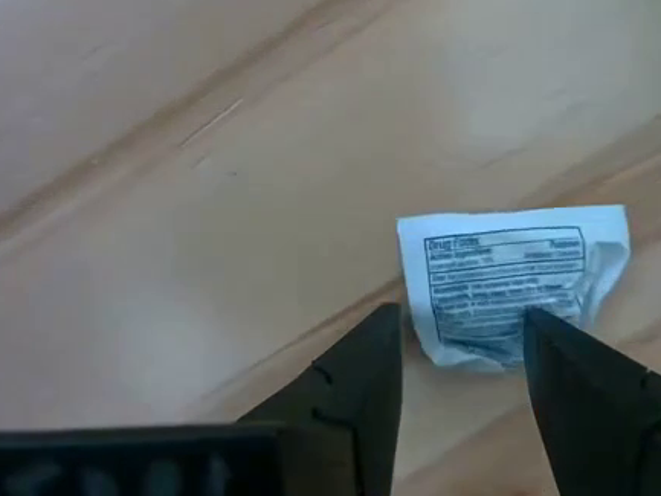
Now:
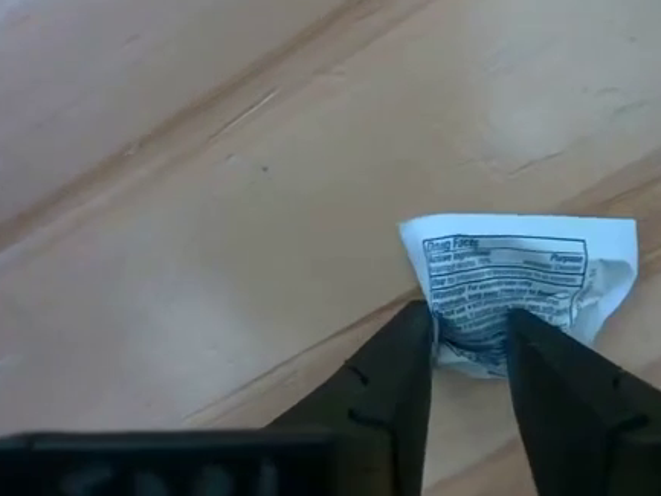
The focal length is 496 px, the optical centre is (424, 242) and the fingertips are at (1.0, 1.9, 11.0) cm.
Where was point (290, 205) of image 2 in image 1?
[264, 206]
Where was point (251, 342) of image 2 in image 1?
[229, 343]
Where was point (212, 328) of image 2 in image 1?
[189, 331]
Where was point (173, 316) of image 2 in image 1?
[147, 320]
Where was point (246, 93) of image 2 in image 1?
[214, 100]
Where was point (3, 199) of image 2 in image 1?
out of view
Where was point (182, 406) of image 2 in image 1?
[160, 408]
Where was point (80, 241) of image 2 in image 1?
[47, 251]
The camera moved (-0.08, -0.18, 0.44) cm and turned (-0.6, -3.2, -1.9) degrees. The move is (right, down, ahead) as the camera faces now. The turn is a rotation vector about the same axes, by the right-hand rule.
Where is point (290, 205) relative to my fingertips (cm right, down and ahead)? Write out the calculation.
Match in image 1: (264, 206)
Lens distortion: small
With the camera's turn undone = (264, 206) rotated by (0.6, 3.2, 1.9) degrees = (295, 197)
Shift in y = 197 − 205 = -8 px, too small to triangulate
Estimated depth ≈ 10.4 cm
Right of the camera = (x − centre x) × depth ÷ focal length = (290 − 424) × 10.4 ÷ 496 = -2.8 cm
Down from the camera = (y − centre y) × depth ÷ focal length = (205 − 242) × 10.4 ÷ 496 = -0.8 cm
From the fingertips = (right, down, depth) − fingertips = (-2.8, -0.8, 10.4) − (1.0, 1.9, 11.0) = (-3.8, -2.7, -0.6) cm
Between the fingers? no
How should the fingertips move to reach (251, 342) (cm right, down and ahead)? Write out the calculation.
Match in image 1: (229, 343)
Lens distortion: small
With the camera's turn undone = (229, 343) rotated by (0.6, 3.2, 1.9) degrees = (258, 330)
Shift in y = 330 − 342 = -12 px
Pixels from centre = 330 − 242 = 88 px
Depth = (focal length × move down − pixels from centre × move ahead) ÷ shift = (496 × (-0.18) − 88 × 0.44) ÷ (-12) = (-89.28 − 38.72) ÷ (-12) = -128 ÷ (-12) = 10.7 cm
Right of the camera = (x − centre x) × depth ÷ focal length = (251 − 424) × 10.7 ÷ 496 = -3.7 cm
Down from the camera = (y − centre y) × depth ÷ focal length = (342 − 242) × 10.7 ÷ 496 = 2.2 cm
From the fingertips = (right, down, depth) − fingertips = (-3.7, 2.2, 10.7) − (1.0, 1.9, 11.0) = (-4.7, 0.3, -0.3) cm
Between the fingers? maybe
